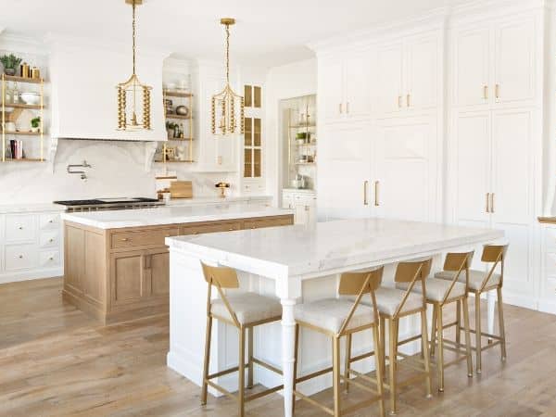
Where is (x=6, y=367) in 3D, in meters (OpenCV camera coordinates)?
(-1.78, 1.04, 3.59)

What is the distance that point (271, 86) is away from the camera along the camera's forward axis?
28.7 feet

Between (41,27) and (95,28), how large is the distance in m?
0.59

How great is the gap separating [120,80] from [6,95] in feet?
4.47

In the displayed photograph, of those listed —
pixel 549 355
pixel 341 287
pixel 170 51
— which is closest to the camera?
pixel 341 287

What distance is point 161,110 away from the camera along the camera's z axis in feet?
24.2

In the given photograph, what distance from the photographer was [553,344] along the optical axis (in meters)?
4.25

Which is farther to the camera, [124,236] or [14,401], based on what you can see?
[124,236]

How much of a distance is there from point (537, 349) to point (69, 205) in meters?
5.00

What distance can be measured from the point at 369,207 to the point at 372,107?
116 centimetres

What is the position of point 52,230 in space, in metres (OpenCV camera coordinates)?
(-2.64, 0.26, 6.43)

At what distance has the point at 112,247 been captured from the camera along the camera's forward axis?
4614mm

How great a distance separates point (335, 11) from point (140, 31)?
2242 mm

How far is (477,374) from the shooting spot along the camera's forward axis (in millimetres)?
3594

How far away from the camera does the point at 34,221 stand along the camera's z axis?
6.31 meters

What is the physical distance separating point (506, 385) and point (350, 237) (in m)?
1.28

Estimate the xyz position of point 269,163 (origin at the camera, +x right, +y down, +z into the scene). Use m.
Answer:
(-0.14, -0.71, 8.84)

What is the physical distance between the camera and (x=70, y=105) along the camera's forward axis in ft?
21.5

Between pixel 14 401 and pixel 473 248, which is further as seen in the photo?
pixel 473 248

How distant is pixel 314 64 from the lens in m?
8.05

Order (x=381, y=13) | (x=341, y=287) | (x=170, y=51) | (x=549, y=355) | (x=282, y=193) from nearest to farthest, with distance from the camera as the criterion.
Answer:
(x=341, y=287), (x=549, y=355), (x=381, y=13), (x=170, y=51), (x=282, y=193)

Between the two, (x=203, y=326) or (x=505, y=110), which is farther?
(x=505, y=110)

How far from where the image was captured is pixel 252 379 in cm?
329
